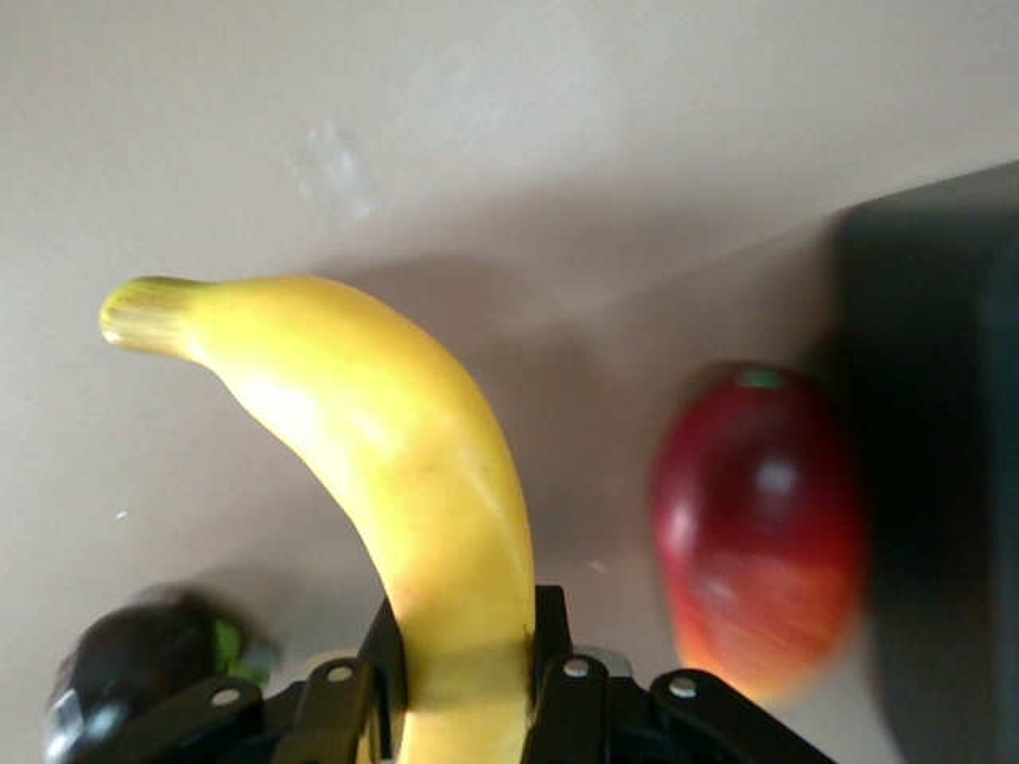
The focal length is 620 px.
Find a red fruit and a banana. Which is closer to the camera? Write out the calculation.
Red fruit: pixel (755, 497), depth ≈ 17.2 cm
Banana: pixel (344, 381), depth ≈ 12.9 cm
Comparison: 12.9 < 17.2
Answer: banana
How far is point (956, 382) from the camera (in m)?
0.139
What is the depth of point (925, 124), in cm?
18.2
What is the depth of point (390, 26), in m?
0.179
